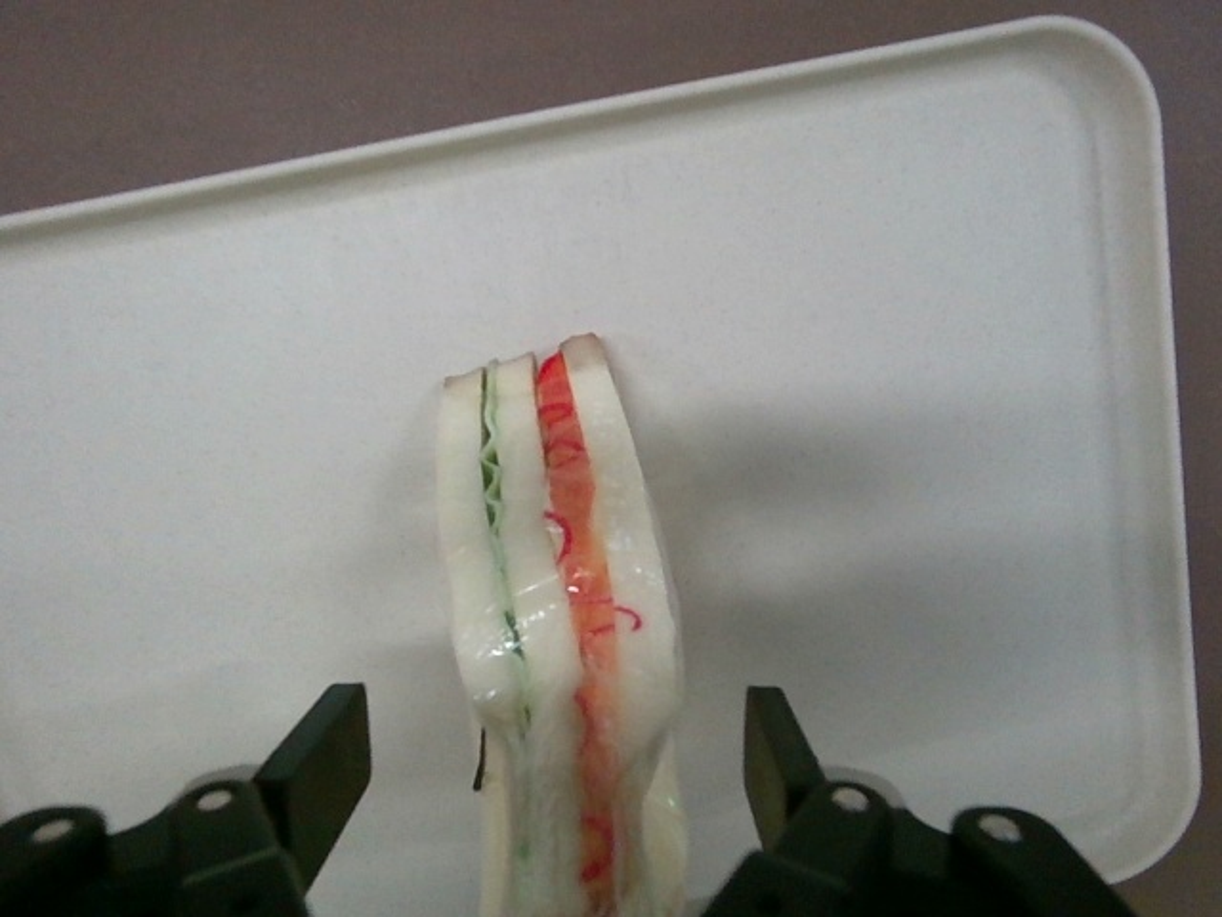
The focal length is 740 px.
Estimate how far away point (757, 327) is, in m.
0.216
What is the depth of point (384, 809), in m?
0.233
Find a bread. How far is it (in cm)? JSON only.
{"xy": [550, 725], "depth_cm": 14.7}
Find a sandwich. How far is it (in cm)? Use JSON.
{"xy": [562, 614], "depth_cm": 15.6}
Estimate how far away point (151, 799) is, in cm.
22.8
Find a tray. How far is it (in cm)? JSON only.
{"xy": [919, 381], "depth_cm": 22.1}
